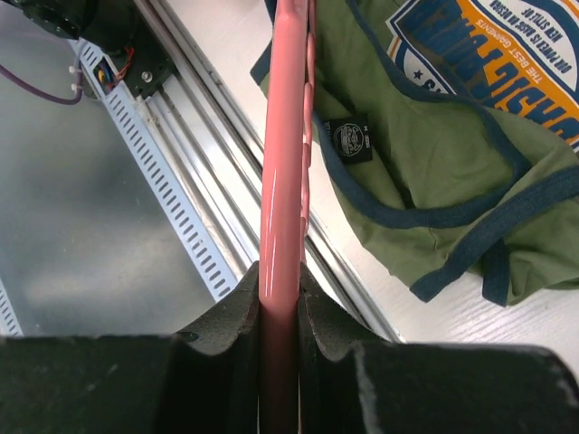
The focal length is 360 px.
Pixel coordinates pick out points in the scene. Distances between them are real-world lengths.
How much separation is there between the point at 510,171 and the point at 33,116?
650 mm

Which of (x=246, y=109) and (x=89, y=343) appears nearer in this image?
(x=89, y=343)

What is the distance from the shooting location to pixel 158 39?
1.452 feet

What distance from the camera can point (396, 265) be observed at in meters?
0.283

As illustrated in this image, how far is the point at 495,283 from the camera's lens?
0.845 feet

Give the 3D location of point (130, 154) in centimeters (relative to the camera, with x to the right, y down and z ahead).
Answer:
(-21.0, -8.7, 46.6)

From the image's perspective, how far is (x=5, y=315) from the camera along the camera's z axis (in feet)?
1.898

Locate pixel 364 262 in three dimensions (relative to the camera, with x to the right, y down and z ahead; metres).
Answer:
(0.073, 0.042, 0.347)

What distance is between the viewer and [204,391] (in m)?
0.046

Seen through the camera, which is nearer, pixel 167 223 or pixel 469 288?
pixel 469 288

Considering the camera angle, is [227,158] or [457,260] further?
[227,158]

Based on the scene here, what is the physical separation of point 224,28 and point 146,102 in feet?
0.452

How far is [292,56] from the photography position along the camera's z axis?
114 mm

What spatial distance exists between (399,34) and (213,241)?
11.17 inches

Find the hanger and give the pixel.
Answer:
(284, 136)

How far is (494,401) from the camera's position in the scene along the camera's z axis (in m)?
0.031

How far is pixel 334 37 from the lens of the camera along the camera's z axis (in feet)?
1.054

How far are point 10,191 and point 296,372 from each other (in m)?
0.671
